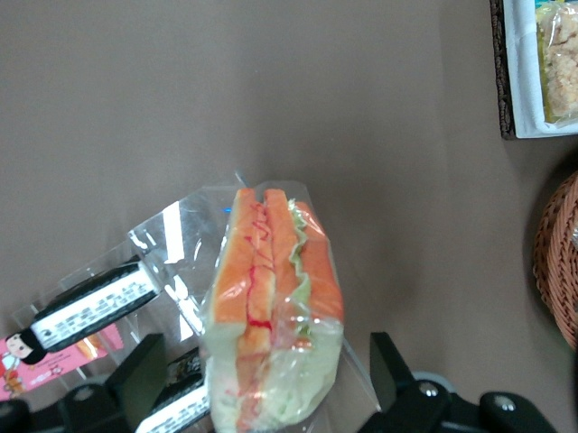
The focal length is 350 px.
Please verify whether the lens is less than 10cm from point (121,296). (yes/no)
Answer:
no
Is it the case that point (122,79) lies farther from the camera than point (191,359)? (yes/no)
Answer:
yes
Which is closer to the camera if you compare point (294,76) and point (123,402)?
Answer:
point (123,402)
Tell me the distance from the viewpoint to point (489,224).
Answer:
about 40.0cm
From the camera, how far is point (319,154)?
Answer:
about 37.1cm
